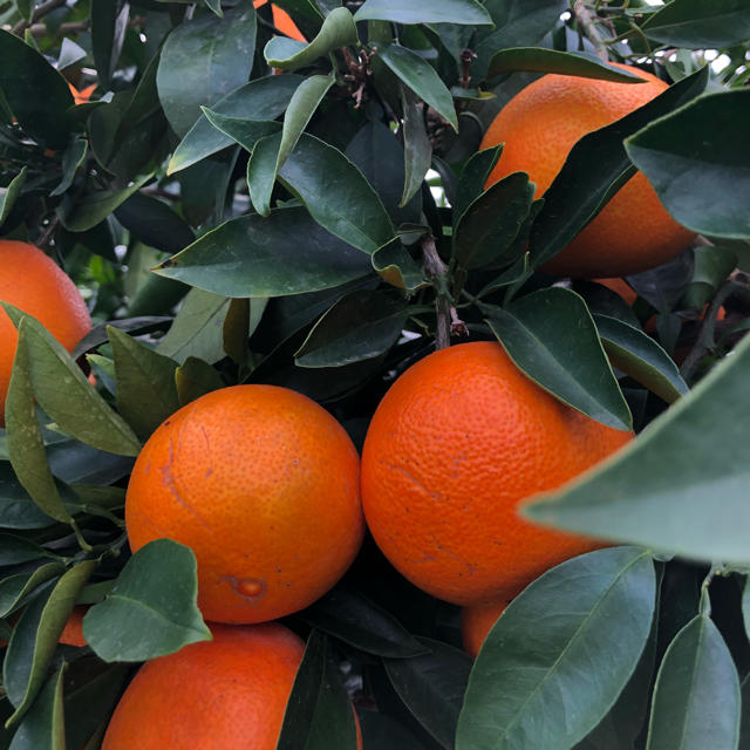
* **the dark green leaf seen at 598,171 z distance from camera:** 386 mm
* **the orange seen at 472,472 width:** 79 mm
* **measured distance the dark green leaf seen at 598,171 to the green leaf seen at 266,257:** 108 mm
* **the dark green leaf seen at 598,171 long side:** 81 mm
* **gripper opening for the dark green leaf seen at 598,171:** 46 mm
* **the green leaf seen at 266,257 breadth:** 26 mm
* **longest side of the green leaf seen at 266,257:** 67 mm
